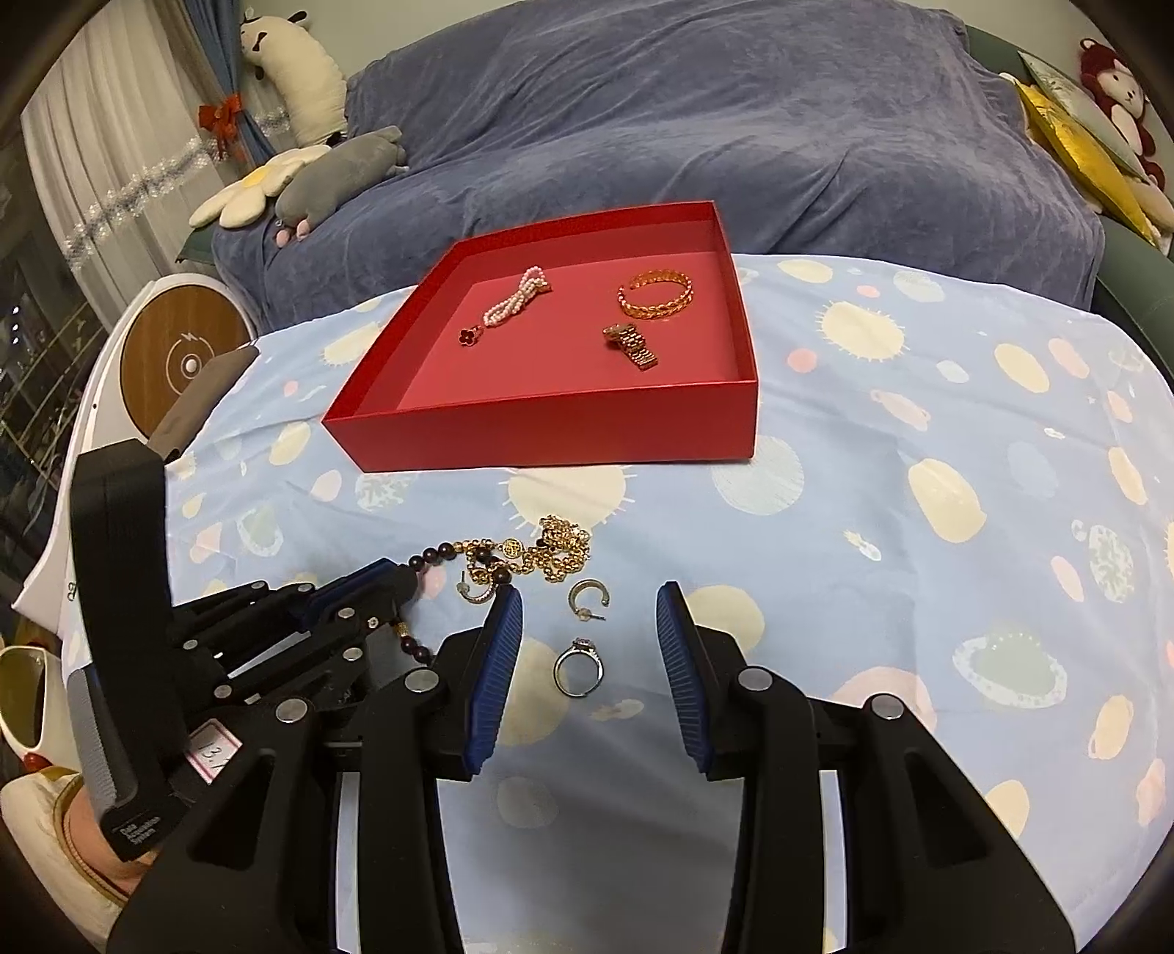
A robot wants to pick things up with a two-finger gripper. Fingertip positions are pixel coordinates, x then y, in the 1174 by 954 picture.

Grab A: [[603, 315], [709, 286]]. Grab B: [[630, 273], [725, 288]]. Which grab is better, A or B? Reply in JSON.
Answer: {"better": "A", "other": "slips"}

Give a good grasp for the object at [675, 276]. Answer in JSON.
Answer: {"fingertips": [[607, 302], [707, 291]]}

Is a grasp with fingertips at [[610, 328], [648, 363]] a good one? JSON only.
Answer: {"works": false, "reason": "slips"}

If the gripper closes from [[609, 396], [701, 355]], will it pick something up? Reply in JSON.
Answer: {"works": false, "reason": "misses"}

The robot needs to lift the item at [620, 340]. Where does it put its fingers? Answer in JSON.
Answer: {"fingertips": [[607, 358], [652, 335]]}

